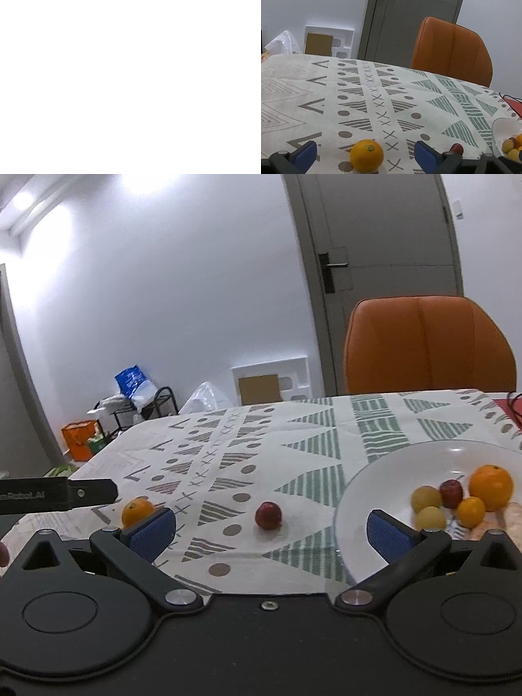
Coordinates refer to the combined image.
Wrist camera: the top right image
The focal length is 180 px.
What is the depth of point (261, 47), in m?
1.518
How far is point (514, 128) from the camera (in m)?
0.293
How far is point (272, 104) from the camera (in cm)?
26.2
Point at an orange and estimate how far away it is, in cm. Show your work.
Pixel: (366, 155)
Edges: (350, 161), (383, 150)
Apparent span = √((383 - 350)² + (161 - 150)²) = 35 px
Real span ≈ 3.9 cm
Depth = focal length × real span / apparent span = 180 × 3.9 / 35 = 20.1 cm
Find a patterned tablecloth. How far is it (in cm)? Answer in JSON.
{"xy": [272, 99], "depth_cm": 27.3}
